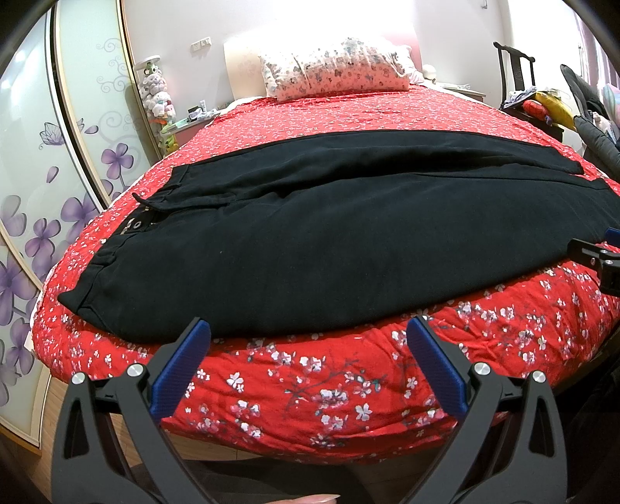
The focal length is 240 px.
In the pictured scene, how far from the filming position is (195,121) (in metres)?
1.357

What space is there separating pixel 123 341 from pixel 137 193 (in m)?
0.406

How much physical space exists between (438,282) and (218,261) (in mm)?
149

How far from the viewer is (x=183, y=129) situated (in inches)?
55.24

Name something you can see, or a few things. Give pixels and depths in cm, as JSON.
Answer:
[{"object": "red floral bedspread", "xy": [310, 396], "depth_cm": 10.6}]

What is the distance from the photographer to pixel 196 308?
0.141 metres

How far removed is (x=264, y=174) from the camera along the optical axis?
0.942 ft

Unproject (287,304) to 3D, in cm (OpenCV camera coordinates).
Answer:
(-1.3, 3.0, 13.6)

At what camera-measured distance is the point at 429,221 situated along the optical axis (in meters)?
0.166

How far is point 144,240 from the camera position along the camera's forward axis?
0.706 feet

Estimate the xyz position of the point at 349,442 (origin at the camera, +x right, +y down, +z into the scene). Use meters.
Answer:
(0.020, 0.093, 0.088)

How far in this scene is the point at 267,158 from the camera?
363mm

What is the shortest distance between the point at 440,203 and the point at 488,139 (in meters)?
0.354

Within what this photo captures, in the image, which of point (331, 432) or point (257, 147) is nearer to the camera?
point (331, 432)

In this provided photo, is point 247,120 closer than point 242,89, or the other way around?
point 247,120

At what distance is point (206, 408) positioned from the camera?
0.348 feet

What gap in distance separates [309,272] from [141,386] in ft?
0.372

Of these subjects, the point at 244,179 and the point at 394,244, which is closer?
the point at 394,244
